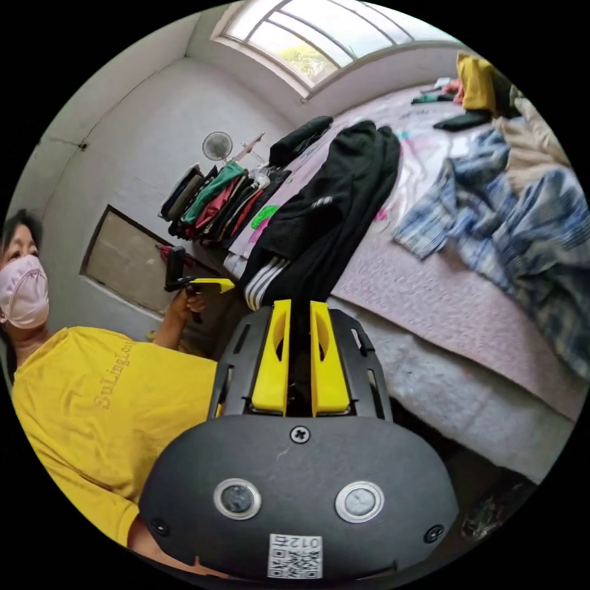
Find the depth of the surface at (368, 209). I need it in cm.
Maybe 27.4 centimeters.

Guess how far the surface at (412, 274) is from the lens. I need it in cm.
That's 18.7 centimeters.

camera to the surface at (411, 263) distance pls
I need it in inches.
Estimated at 7.6 inches.

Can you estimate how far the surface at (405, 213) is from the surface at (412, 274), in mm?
About 125 millimeters apart.

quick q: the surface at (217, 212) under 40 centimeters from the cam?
no

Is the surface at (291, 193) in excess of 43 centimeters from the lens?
yes

